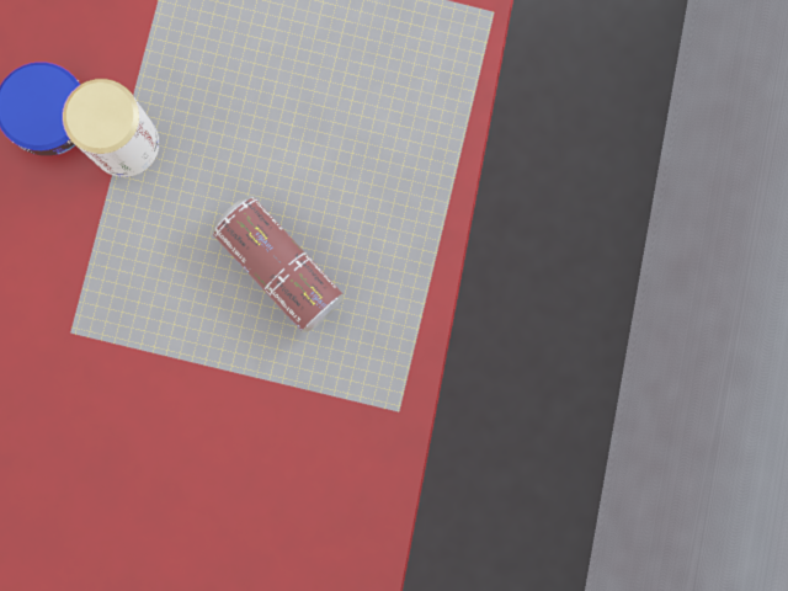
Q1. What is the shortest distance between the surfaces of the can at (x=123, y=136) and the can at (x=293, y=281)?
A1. 0.090 m

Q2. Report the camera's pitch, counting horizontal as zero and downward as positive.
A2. 85 degrees

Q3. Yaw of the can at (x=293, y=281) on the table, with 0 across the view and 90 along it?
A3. 47 degrees

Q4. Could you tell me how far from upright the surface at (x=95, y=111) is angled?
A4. 90 degrees

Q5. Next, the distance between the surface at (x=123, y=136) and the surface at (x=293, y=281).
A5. 0.201 m

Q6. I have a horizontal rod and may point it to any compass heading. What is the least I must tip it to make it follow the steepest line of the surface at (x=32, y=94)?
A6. 0 degrees

